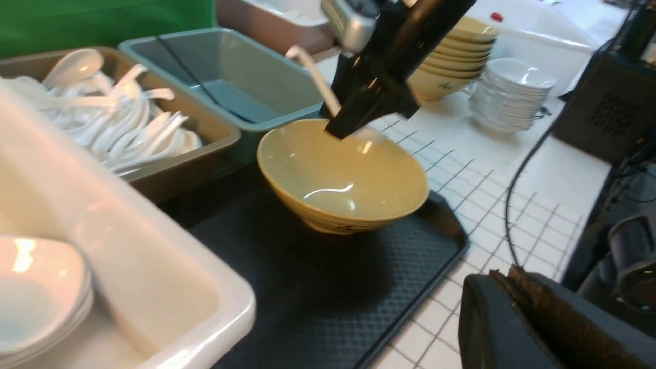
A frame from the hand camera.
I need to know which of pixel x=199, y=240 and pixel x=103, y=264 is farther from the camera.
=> Pixel x=199, y=240.
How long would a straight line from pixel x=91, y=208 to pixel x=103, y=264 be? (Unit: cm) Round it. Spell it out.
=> Five centimetres.
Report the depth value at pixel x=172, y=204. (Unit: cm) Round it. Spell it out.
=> Fifty-six centimetres.
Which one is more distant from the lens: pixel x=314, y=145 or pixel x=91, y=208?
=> Pixel x=314, y=145.
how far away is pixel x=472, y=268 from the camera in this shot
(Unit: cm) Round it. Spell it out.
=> Sixty centimetres.
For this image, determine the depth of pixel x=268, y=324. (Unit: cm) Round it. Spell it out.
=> Forty-six centimetres.
